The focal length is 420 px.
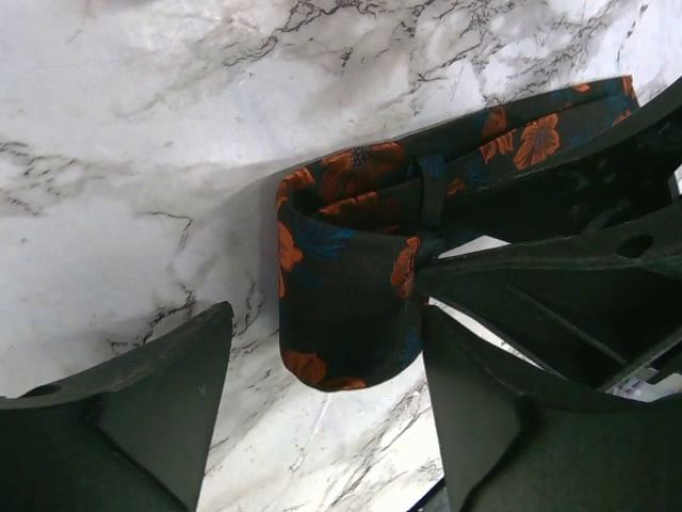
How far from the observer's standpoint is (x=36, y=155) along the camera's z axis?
110 mm

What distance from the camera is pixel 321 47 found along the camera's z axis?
5.87 inches

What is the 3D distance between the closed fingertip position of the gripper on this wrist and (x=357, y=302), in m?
0.022

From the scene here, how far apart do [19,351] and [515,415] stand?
13.3 cm

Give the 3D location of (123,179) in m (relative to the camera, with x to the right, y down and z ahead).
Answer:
(-0.066, -0.024, 0.124)

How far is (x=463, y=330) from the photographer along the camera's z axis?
11.6cm

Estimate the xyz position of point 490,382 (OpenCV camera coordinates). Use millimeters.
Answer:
(29, 24, 81)

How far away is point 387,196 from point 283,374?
89 millimetres

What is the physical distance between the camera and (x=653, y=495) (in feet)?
0.143

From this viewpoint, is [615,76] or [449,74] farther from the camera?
[615,76]

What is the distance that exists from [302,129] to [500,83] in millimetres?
121

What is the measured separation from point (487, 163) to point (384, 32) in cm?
8.2

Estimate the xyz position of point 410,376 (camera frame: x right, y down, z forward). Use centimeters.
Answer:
(3.9, 6.7, 24.3)

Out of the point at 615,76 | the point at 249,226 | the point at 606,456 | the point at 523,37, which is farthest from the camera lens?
the point at 615,76

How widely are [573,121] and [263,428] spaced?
0.242 metres

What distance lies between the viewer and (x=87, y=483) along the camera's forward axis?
0.067 metres

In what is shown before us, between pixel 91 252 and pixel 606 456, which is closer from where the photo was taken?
pixel 606 456

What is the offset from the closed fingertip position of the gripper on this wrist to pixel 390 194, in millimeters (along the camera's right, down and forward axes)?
(26, -46, 24)

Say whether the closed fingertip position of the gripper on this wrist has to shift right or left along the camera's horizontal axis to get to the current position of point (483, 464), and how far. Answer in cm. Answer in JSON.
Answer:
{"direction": "right", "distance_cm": 3.5}

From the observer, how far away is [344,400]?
0.214m

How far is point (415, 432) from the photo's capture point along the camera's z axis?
0.264 meters

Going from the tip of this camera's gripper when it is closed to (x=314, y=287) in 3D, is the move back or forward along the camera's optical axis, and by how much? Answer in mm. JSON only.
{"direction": "back", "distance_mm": 20}

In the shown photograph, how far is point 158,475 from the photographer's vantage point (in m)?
0.090

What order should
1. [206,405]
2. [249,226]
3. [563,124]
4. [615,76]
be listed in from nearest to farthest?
[206,405] < [249,226] < [563,124] < [615,76]

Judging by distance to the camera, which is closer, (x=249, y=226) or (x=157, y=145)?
(x=157, y=145)

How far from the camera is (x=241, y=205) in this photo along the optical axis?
0.149 meters

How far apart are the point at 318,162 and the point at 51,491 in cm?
12.2
